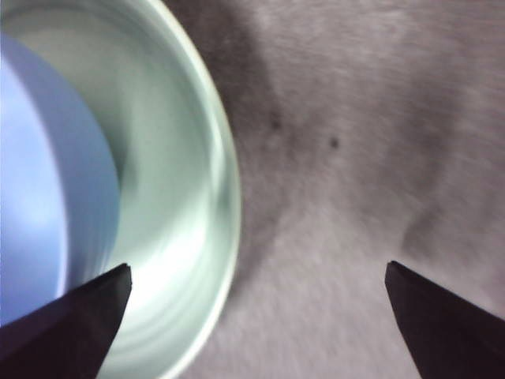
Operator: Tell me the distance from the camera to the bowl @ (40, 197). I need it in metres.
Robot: 0.116 m
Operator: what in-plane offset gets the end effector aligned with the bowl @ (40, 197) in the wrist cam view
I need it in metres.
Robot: left: 0.072 m, up: 0.027 m
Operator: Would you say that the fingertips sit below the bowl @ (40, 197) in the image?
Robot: yes
